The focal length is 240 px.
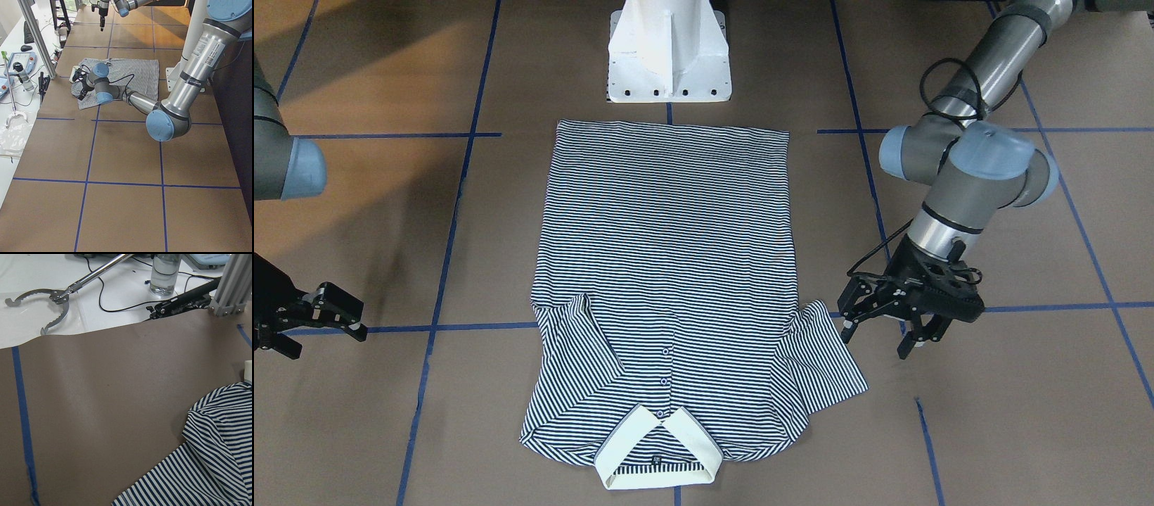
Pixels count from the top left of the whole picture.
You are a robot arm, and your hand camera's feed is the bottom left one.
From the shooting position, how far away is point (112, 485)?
0.293 meters

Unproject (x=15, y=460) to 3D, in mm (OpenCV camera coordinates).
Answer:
(-133, 97, 305)

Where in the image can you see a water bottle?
[166,275]

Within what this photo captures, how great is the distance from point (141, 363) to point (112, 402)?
0.284 ft

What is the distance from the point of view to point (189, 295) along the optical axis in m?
0.574

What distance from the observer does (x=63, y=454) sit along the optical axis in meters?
0.311

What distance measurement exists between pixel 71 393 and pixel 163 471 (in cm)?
16.9

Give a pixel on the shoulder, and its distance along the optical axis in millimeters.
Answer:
(221, 398), 363 millimeters

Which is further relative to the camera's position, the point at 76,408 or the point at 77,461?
the point at 76,408

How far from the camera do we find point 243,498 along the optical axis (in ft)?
0.934

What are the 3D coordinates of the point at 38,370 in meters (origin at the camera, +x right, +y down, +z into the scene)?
(-0.132, -0.015, 0.380)

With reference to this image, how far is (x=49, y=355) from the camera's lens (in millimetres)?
397

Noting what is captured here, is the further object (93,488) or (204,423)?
(204,423)

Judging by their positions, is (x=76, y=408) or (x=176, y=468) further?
(x=76, y=408)

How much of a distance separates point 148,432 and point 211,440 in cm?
8.3

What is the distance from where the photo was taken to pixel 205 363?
0.408m

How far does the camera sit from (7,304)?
1.983 feet

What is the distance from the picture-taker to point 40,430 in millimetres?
328

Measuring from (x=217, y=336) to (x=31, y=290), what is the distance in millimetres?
487
